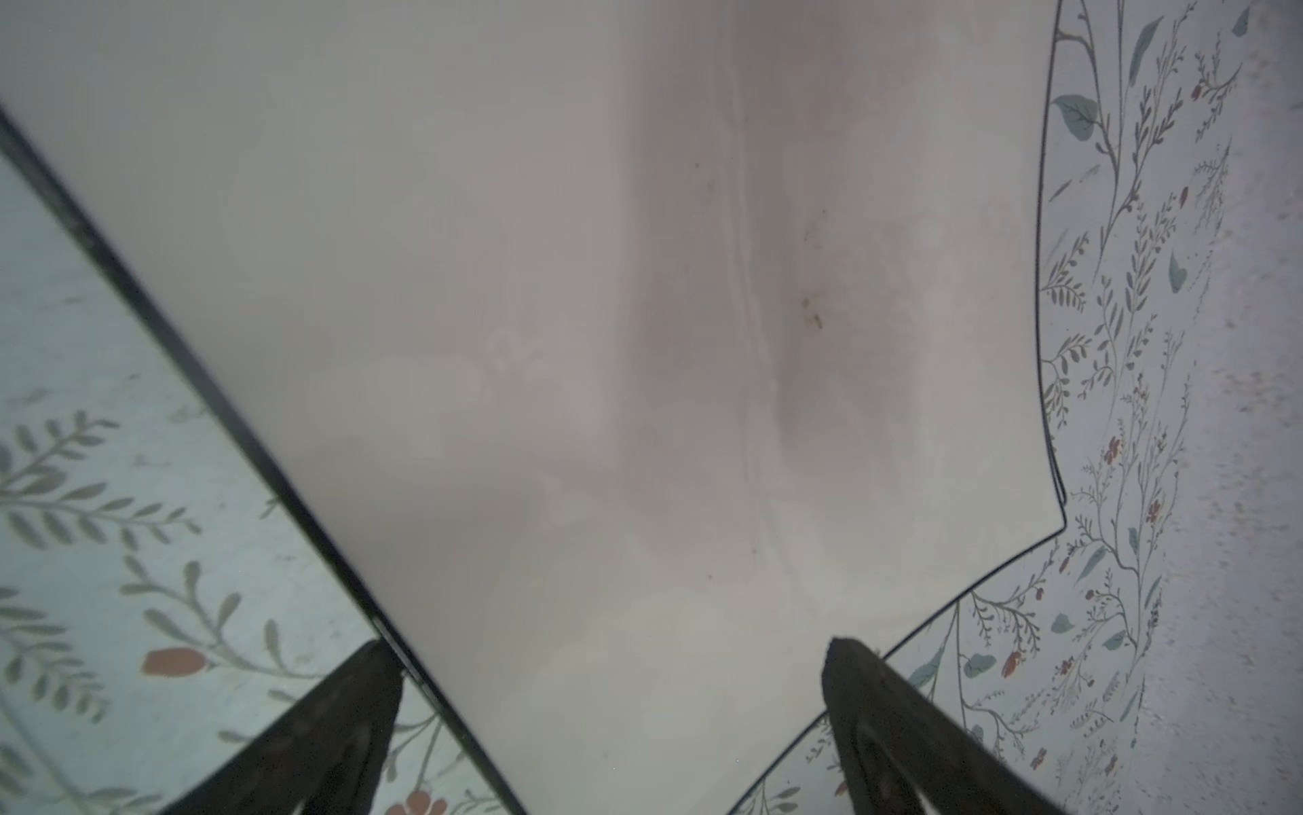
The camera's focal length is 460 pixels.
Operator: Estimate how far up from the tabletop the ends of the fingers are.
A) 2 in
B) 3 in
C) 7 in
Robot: A
